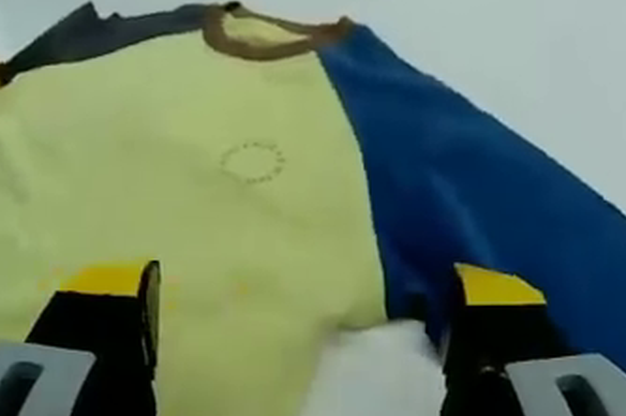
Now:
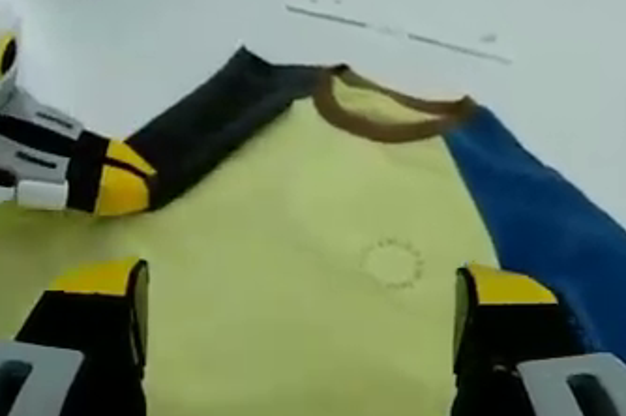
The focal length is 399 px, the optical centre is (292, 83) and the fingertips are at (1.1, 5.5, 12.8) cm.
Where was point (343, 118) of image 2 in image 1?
[225, 44]
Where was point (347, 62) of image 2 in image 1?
[240, 0]
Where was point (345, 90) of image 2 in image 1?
[232, 22]
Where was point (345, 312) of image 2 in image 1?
[206, 205]
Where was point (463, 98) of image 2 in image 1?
[341, 19]
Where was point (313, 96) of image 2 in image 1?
[203, 29]
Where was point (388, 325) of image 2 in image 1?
[246, 216]
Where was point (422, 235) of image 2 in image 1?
[287, 137]
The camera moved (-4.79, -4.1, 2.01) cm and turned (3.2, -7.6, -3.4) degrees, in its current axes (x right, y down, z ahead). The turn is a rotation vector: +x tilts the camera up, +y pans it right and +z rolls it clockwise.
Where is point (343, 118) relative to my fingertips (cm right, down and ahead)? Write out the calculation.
In image 1: (225, 44)
Lens distortion: small
With the camera's turn undone = (225, 44) rotated by (-3.2, 7.6, 3.4) degrees = (280, 64)
Disparity in x = 280 - 343 = -63 px
Pixels from centre = 280 - 292 = -12 px
Depth = (focal length * move right - pixels from centre * move ahead) / disparity = (399 * (-4.79) - (-12) * 2.01) / (-63) = (-1911.21 - (-24.12)) / (-63) = -1887.09 / (-63) = 30.0 cm
Right of the camera = (x - centre x) * depth / focal length = (343 - 292) * 30.0 / 399 = 3.8 cm
Down from the camera = (y - centre y) * depth / focal length = (118 - 83) * 30.0 / 399 = 2.6 cm
Offset = (right, down, depth) - fingertips = (3.8, 2.6, 30.0) - (1.1, 5.5, 12.8) = (2.7, -2.9, 17.2) cm
Is that point where the fingertips would close? no
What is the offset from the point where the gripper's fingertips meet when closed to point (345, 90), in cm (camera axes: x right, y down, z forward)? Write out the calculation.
In image 1: (232, 22)
Lens distortion: small
With the camera's turn undone = (232, 22) rotated by (-3.2, 7.6, 3.4) degrees = (289, 43)
Disparity in x = 289 - 345 = -56 px
Pixels from centre = 289 - 292 = -3 px
Depth = (focal length * move right - pixels from centre * move ahead) / disparity = (399 * (-4.79) - (-3) * 2.01) / (-56) = (-1911.21 - (-6.03)) / (-56) = -1905.18 / (-56) = 34.0 cm
Right of the camera = (x - centre x) * depth / focal length = (345 - 292) * 34.0 / 399 = 4.5 cm
Down from the camera = (y - centre y) * depth / focal length = (90 - 83) * 34.0 / 399 = 0.6 cm
Offset = (right, down, depth) - fingertips = (4.5, 0.6, 34.0) - (1.1, 5.5, 12.8) = (3.4, -4.9, 21.2) cm
Is that point where the fingertips would close? no
